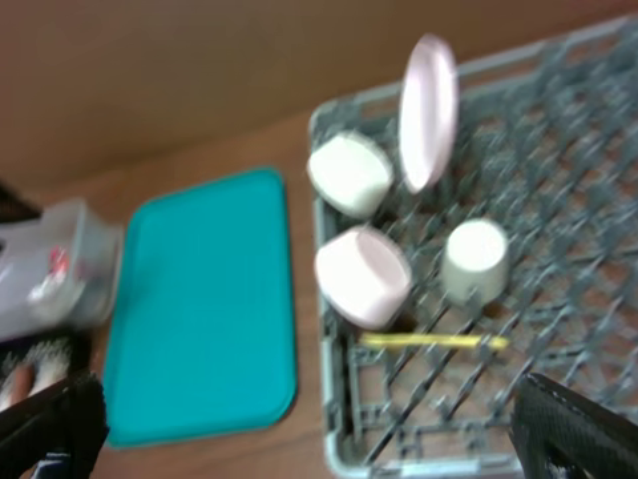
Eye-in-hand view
Question: Work out which of the surface at [75, 272] and the surface at [371, 373] is closer to the camera.
Answer: surface at [371, 373]

Question: At what distance from the camera does the surface at [185, 326] appear, in cm? Leave out the unit.
Answer: 65.0

Question: Depth check: which is nearer the camera, the surface at [266, 184] or the surface at [431, 327]?
Answer: surface at [431, 327]

Question: Looking at this photo, what's the depth of the surface at [617, 232], in cm? Leave out the unit.
Answer: 49.5

Question: How far is the surface at [295, 101] from me, looking through this camera, in cm? Leave out the unit.
Answer: 78.6

Question: Find the distance between the surface at [617, 232] and the surface at [185, 326]. (in cm) Leave out the unit.
Answer: 58.1

Question: What's the 3D distance the surface at [295, 101] to the surface at [266, 184], in cm? Leave out the unit.
Answer: 17.3

Question: Length of the straight line joining the surface at [75, 272] and the surface at [431, 327], in cm? Leave out the unit.
Answer: 53.0

